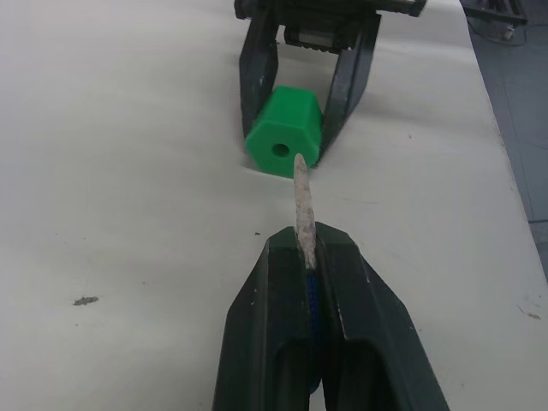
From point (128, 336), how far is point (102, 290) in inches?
0.83

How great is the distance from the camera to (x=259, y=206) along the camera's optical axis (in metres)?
0.148

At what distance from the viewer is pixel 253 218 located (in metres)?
0.144

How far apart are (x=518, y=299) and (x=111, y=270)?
160 millimetres

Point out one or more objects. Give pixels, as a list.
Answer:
- thin dark blue lace (312, 296)

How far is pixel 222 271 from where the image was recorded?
0.129 meters

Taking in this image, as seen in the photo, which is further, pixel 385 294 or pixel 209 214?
pixel 209 214

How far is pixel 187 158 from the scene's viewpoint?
6.41 inches

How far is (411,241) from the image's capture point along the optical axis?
143 millimetres

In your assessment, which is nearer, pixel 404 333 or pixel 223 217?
pixel 404 333

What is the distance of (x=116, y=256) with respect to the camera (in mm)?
131

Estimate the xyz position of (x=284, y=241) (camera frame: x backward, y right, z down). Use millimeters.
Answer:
(-79, 2, 9)

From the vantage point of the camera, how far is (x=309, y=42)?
175mm

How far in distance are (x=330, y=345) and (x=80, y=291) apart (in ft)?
0.336

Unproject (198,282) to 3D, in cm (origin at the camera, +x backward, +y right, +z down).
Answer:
(-12.6, -2.9, 2.9)

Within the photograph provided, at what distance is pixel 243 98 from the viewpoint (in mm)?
164

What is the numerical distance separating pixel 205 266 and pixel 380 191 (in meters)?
0.088

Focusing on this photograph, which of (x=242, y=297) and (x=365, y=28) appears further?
(x=365, y=28)
